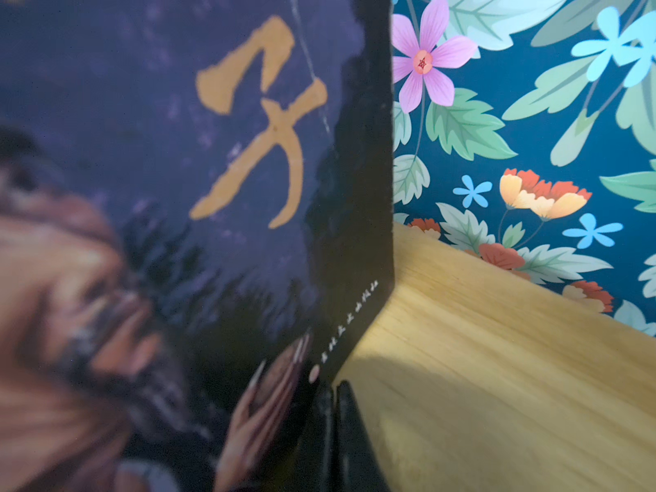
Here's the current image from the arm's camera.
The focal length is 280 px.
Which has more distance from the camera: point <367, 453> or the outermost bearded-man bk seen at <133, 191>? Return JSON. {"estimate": "point <367, 453>"}
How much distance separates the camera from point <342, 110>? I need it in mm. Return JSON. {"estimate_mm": 72}
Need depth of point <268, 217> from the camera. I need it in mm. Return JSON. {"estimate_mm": 62}
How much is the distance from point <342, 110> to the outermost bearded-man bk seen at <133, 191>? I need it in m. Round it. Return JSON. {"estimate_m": 0.05}
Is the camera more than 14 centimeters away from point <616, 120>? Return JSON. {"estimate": true}
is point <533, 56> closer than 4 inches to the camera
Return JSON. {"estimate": false}
